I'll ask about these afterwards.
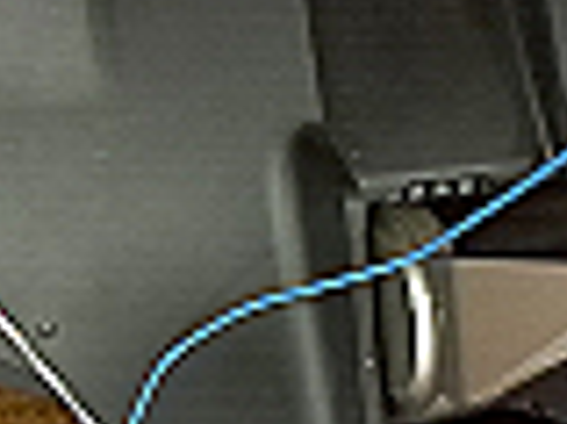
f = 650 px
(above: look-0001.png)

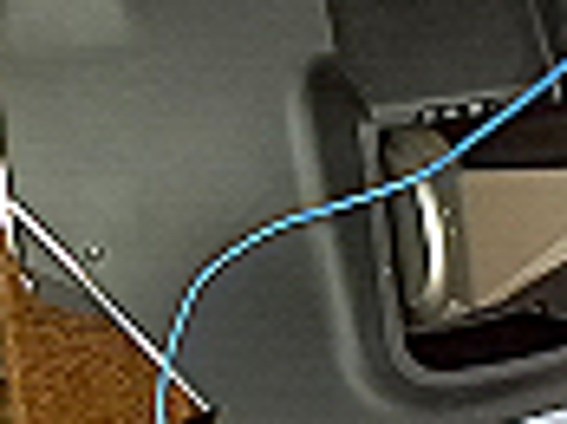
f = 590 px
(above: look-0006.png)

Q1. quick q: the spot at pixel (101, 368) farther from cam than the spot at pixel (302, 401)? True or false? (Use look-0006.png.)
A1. true

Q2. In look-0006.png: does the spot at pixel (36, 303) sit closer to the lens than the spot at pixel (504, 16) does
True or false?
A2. false

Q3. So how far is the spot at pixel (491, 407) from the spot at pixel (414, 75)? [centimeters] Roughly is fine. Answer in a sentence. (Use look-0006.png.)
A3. As the crow flies, the spot at pixel (491, 407) to the spot at pixel (414, 75) is 26 centimetres.

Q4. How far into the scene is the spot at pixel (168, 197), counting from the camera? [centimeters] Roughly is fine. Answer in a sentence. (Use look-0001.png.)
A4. The spot at pixel (168, 197) is at a depth of 40 centimetres.

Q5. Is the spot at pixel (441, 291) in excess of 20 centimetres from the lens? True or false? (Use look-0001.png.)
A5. true

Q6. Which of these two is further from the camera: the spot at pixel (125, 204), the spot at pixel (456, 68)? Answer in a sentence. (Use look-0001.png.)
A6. Between the spot at pixel (125, 204) and the spot at pixel (456, 68), the object deeper in the scene is the spot at pixel (456, 68).

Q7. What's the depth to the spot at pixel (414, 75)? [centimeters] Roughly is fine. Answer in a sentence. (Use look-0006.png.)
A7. The spot at pixel (414, 75) lies at roughly 43 centimetres from the camera.

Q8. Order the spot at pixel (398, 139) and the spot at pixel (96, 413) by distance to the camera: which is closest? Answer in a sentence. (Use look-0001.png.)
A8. Of the spot at pixel (398, 139) and the spot at pixel (96, 413), the lower depth value goes to the spot at pixel (96, 413).

